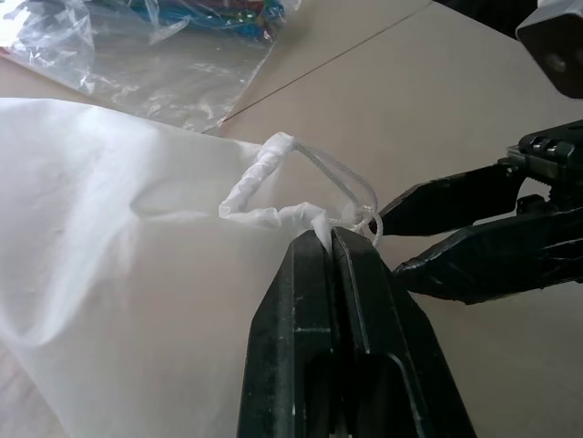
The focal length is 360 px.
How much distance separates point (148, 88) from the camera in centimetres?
25.7

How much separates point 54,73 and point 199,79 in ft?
0.318

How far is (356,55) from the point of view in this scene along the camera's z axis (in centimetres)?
36.2

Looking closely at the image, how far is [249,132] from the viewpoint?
25.8 cm

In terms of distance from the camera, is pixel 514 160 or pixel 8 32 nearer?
pixel 514 160

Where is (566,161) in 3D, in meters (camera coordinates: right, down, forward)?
(0.095, -0.021, 0.123)

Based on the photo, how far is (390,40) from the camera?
0.403 metres

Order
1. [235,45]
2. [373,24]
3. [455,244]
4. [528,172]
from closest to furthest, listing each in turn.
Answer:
[455,244], [528,172], [235,45], [373,24]

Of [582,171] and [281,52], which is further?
[281,52]

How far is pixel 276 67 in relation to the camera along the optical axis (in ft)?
1.037

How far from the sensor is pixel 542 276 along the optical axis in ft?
0.373

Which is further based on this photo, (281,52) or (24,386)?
(281,52)

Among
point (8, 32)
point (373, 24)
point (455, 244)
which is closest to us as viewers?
point (455, 244)

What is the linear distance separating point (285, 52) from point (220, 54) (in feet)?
0.212

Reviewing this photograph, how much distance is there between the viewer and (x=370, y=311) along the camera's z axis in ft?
0.205

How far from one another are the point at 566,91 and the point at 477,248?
8.1 cm

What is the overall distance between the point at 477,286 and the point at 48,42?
0.301 meters

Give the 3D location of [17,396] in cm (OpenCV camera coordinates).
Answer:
(-9.2, 5.9, 11.9)

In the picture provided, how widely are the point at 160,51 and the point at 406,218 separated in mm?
238

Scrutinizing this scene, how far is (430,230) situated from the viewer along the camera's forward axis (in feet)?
0.562

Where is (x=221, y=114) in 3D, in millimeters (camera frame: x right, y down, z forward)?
(-51, -78, 262)

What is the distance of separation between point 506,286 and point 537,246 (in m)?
0.015

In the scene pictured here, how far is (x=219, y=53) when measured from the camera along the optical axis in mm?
305
